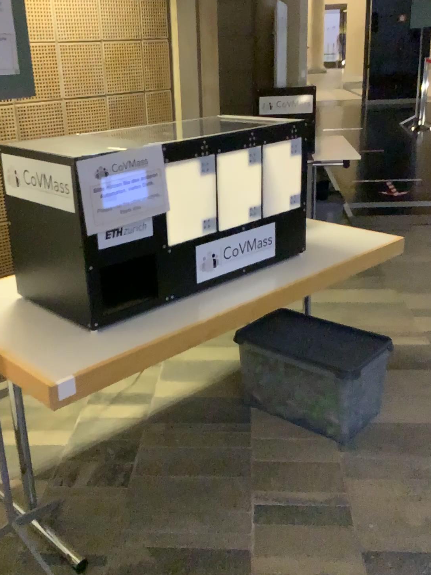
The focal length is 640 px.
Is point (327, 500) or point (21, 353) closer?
point (21, 353)

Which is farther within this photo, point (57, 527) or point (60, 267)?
point (57, 527)

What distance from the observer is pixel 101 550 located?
2.07m

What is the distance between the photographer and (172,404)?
290 centimetres

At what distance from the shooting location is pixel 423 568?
6.48 feet

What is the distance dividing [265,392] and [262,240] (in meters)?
0.80

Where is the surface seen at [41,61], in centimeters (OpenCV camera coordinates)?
(-77, -100, 277)

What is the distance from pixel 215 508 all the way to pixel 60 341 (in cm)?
87

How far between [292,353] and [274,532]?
2.35 feet

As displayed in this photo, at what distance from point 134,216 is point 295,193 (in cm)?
77

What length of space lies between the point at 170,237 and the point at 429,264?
9.88 feet

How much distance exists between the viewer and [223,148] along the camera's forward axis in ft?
6.78

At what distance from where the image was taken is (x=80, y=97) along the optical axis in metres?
2.95

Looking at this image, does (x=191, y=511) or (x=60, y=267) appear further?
(x=191, y=511)

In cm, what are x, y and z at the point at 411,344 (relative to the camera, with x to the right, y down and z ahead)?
(103, 30, 339)

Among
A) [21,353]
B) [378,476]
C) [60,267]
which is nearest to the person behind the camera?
[21,353]

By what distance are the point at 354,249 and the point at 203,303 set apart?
31.9 inches

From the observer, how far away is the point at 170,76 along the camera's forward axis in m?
3.35

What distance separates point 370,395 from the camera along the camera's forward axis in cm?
268

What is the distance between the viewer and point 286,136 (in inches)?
88.7

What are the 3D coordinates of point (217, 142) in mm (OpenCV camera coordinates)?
(8, -469, 2035)

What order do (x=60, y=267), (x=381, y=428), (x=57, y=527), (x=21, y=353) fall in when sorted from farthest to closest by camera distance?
(x=381, y=428), (x=57, y=527), (x=60, y=267), (x=21, y=353)

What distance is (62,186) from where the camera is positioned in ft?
5.80
